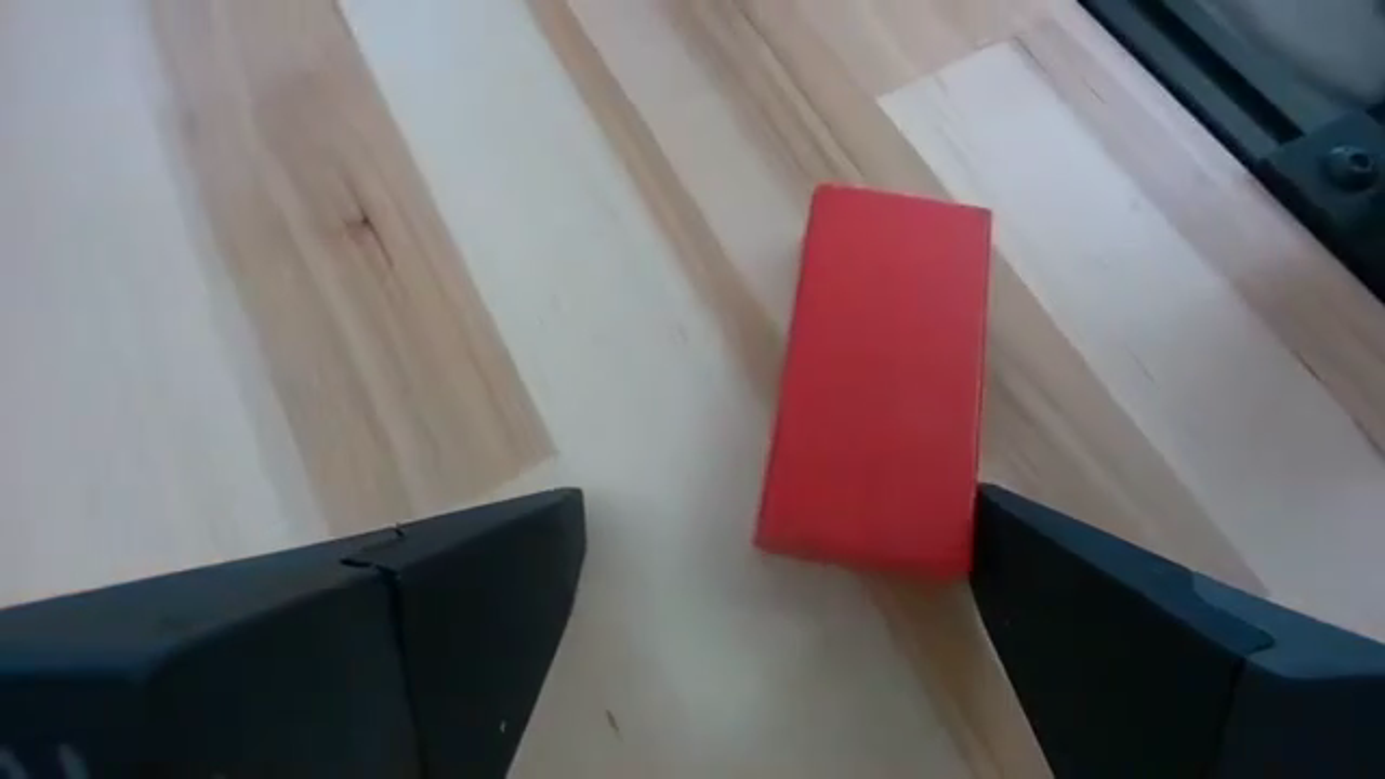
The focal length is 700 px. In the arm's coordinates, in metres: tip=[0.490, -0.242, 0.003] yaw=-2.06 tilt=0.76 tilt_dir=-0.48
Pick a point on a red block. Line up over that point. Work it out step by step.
Red block: pixel (879, 379)
Where the gripper would land: (764, 518)
Error right in the image ≈ 0.017 m
Error up in the image ≈ 0.017 m
Image right, in the arm's axes = (cos(yaw), sin(yaw)) = (cos(-2.06), sin(-2.06)) = (-0.470, -0.883)
Image up, in the arm's axes = (-sin(yaw), cos(yaw)) = (0.883, -0.470)
Move = error right · image right + error up · image up = 0.017 · (-0.470, -0.883) + 0.017 · (0.883, -0.470) = (0.007, -0.023) m
Target = tip + move = (0.490, -0.242) + (0.007, -0.023) = (0.497, -0.265) m
Length of the move = √(0.007² + (-0.023)²) = 0.024 m
Already lined up (within 0.02 m)? 0.024 ≥ 0.02, so no
